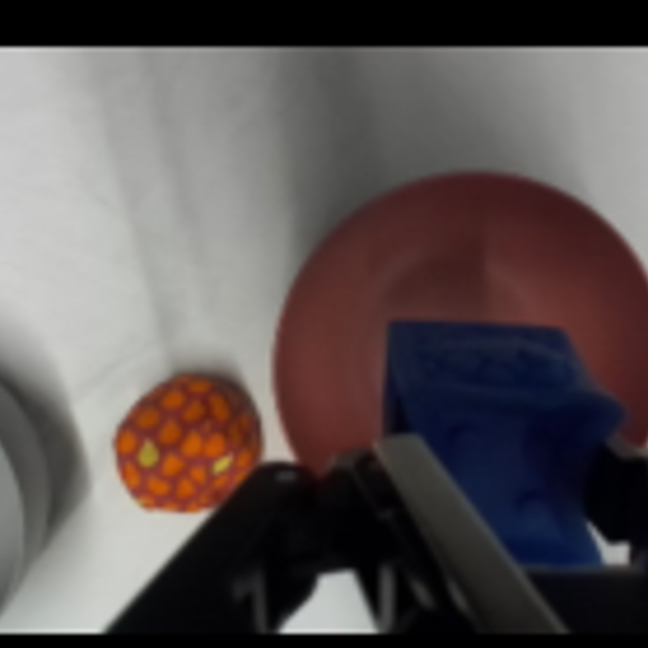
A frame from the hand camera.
Given point <580, 305> and the blue cube at <496, 440>, the farther one from the lens is point <580, 305>.
From the blue cube at <496, 440> to point <230, 277> it is 0.21 m.
From the lens, the orange ball at <188, 440> is about 0.26 m away.
Measured from the camera, point <230, 277> is 0.31 m away.
Point <39, 533> and the orange ball at <188, 440> sit about 0.10 m from each other.
